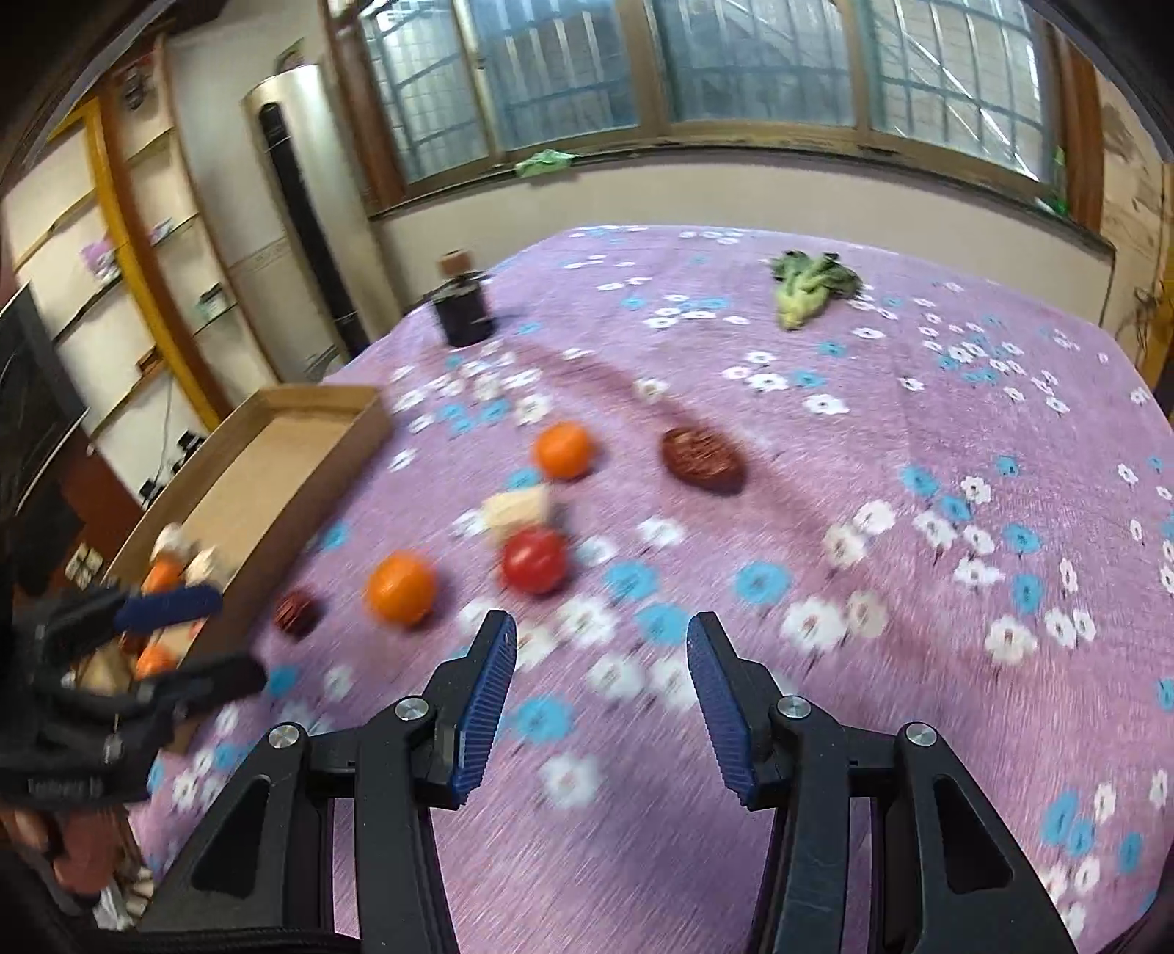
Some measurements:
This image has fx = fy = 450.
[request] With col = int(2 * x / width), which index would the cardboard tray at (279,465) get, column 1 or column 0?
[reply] column 0
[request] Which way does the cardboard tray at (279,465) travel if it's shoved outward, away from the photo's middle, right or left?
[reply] left
